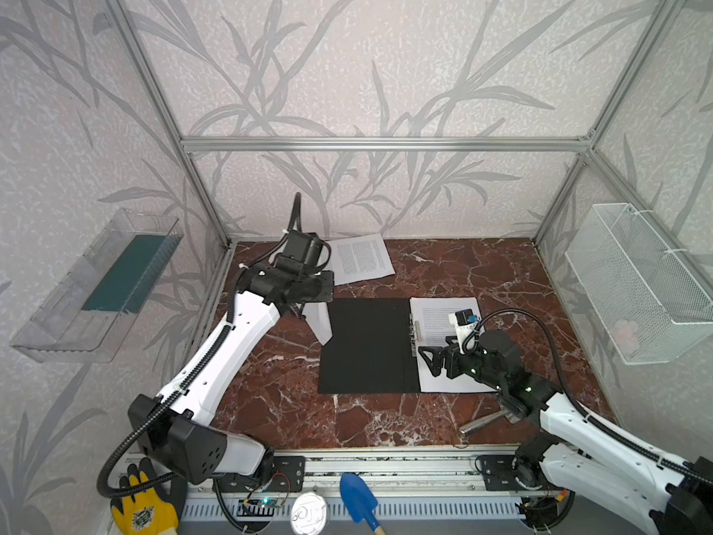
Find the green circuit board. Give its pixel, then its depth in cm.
(255, 508), 73.9 cm
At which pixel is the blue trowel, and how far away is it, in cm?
(360, 502), 71.8 cm
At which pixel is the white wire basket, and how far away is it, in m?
(660, 322), 0.620 m
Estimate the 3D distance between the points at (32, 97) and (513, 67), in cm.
100.5
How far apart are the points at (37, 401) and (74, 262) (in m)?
0.252
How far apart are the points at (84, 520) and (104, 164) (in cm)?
73.9
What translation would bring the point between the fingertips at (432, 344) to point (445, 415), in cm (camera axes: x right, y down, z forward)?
4.0, 18.9, 2.7
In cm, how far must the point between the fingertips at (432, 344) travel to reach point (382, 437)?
25.9
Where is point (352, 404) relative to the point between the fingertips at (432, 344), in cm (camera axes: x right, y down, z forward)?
-20.0, 16.7, 4.3
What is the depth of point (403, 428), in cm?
82.5
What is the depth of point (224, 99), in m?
0.882
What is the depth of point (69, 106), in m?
0.628
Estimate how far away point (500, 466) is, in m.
0.761
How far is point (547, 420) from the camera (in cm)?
55.8
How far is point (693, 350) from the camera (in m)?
0.679
